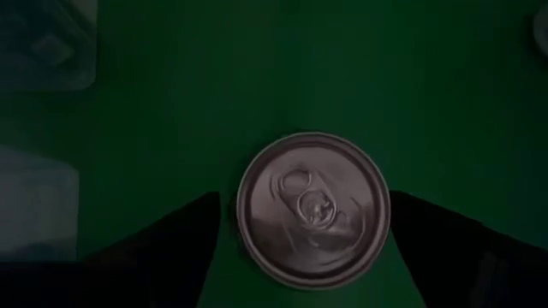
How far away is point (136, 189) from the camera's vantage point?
0.211 metres

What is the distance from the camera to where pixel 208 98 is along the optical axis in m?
0.225

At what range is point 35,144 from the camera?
8.36 inches

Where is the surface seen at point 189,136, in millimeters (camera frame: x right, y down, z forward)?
(-68, -16, 219)

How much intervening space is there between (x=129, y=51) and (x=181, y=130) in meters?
0.082

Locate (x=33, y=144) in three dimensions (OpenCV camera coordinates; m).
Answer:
(-0.188, -0.010, 0.212)

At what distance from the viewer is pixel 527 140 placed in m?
0.232

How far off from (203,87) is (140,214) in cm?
11.0

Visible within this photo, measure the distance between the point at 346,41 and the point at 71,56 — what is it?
0.716 ft

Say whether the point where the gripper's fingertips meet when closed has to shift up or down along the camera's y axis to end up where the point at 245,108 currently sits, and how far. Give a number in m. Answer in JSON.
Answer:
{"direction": "up", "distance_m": 0.058}

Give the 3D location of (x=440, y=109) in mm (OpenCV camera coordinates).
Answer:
(139, -40, 233)

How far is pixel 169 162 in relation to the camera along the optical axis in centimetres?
21.5

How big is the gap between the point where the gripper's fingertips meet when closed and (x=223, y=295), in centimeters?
13.3

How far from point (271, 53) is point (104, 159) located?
15.8 cm

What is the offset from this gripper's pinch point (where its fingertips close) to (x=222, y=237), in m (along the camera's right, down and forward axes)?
(-0.051, 0.042, 0.099)

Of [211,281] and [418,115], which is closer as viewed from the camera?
[211,281]

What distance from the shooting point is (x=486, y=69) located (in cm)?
24.1

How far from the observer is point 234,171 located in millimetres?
216

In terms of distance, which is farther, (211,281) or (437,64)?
(437,64)

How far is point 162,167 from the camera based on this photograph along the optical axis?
0.214 m

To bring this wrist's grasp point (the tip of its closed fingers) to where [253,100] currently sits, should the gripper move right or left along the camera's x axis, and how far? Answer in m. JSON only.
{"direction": "left", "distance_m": 0.029}

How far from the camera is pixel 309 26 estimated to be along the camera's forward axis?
0.787ft

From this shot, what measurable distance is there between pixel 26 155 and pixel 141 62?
11.3 cm

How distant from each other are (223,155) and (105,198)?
95 millimetres

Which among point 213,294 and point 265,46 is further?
point 265,46
